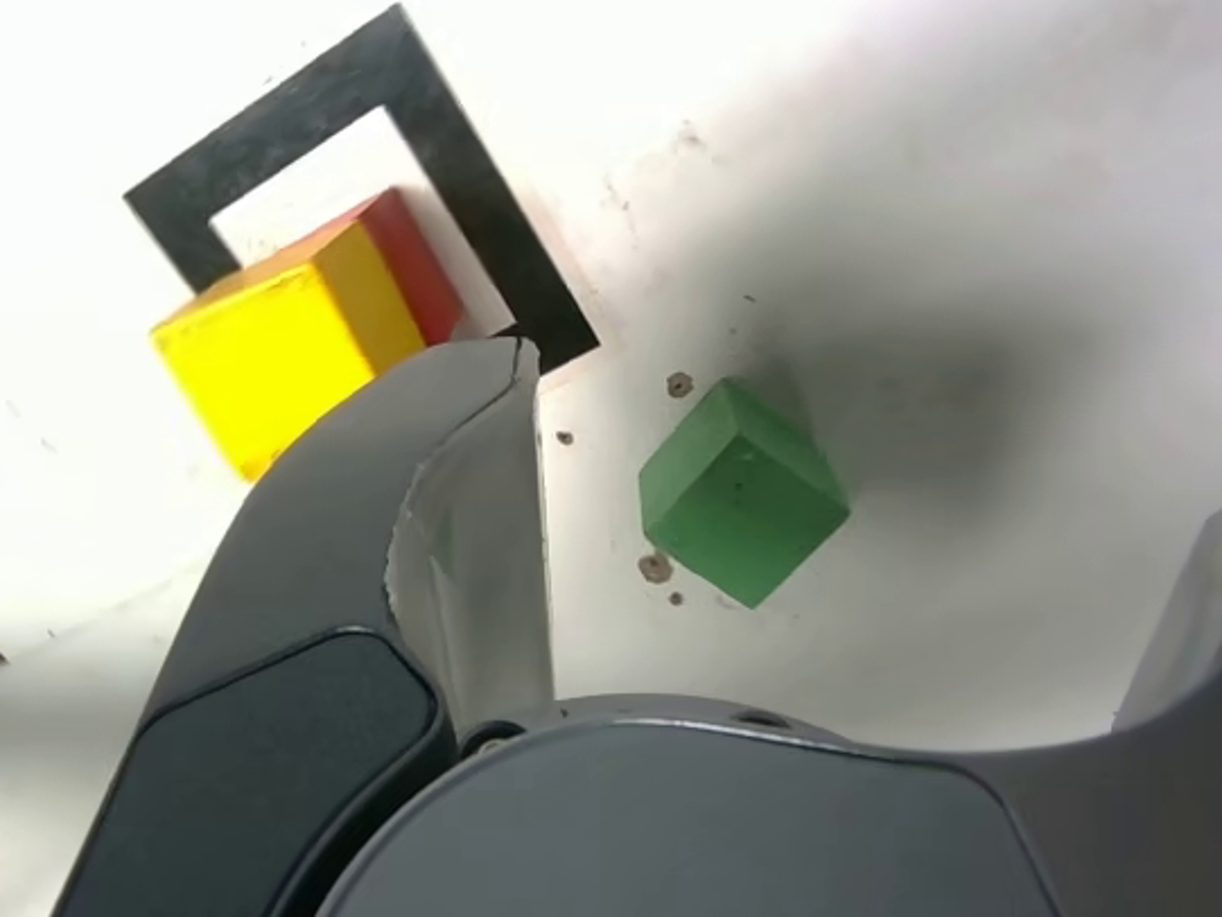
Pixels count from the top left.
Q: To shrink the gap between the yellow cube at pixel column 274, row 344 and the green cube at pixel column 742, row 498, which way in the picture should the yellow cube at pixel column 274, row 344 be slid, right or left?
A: right
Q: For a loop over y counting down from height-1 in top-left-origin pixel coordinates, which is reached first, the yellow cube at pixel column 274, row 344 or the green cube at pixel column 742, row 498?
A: the green cube
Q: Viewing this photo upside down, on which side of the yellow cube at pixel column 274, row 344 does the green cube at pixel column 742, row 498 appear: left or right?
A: left
